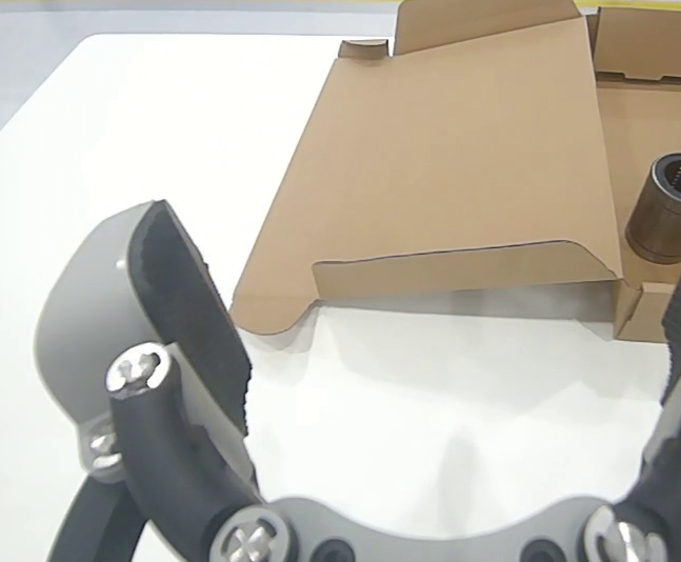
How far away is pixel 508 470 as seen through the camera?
11.75 inches

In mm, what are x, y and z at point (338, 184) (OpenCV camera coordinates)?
(-2, -80, 425)

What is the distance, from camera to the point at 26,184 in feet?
1.675

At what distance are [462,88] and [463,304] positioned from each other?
0.686 ft

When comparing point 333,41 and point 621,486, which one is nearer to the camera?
point 621,486

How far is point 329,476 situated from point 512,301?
0.164m

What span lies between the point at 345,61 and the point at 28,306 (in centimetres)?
36.6

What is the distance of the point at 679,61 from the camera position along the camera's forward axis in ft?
1.381

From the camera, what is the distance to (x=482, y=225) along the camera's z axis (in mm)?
339

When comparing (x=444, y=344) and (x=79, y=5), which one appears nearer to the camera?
(x=444, y=344)

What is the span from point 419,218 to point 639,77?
0.296m

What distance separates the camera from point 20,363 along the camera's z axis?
1.319ft

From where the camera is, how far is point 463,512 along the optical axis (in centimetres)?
29.3

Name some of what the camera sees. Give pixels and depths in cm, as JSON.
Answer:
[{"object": "dark cylinder", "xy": [675, 207], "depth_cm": 29.5}]

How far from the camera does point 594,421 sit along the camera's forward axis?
30.1 cm

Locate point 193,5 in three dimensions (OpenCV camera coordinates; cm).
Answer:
(-71.4, -130.4, 237.7)

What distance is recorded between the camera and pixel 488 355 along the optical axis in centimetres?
33.7

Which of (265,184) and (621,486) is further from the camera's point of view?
(265,184)
